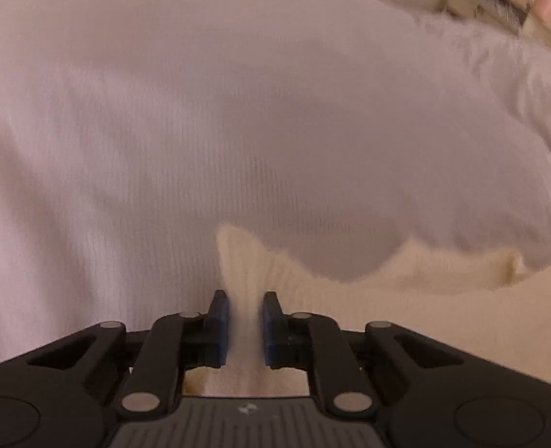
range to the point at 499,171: 13.8 inches
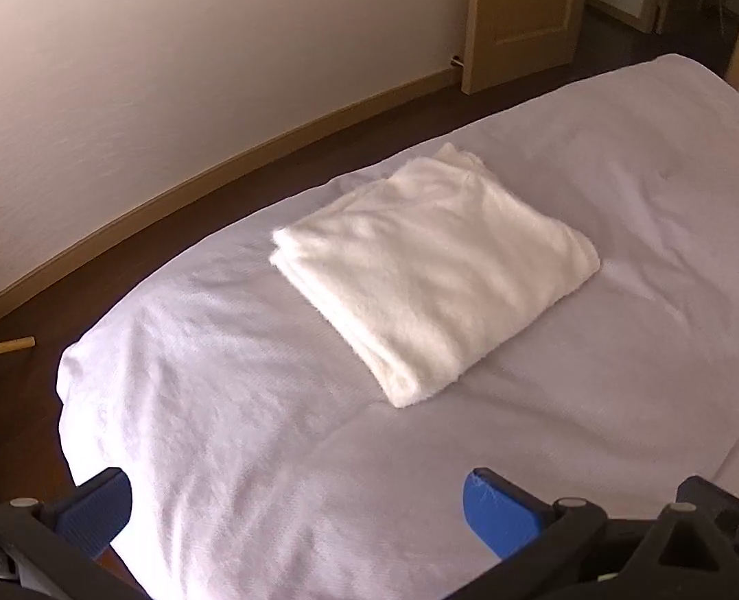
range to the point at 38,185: 43.9 inches
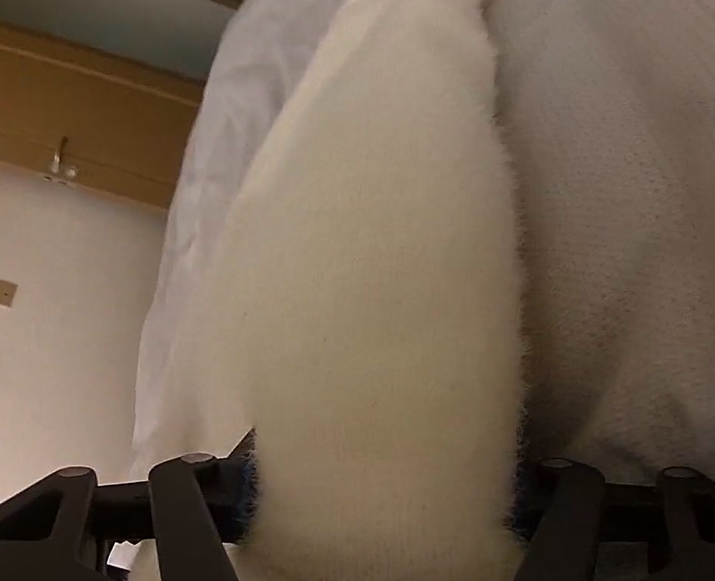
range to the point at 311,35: 20.5 inches
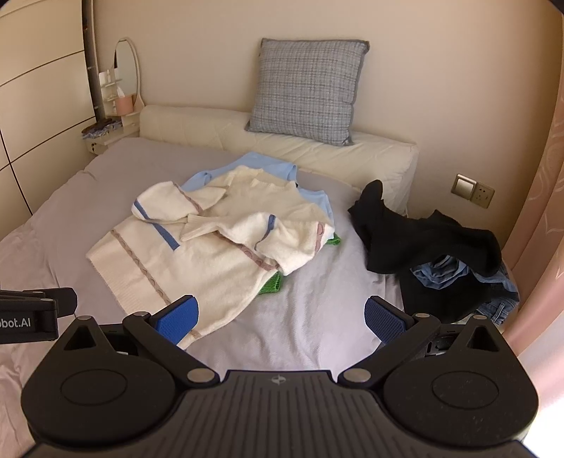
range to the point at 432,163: 32.5 inches
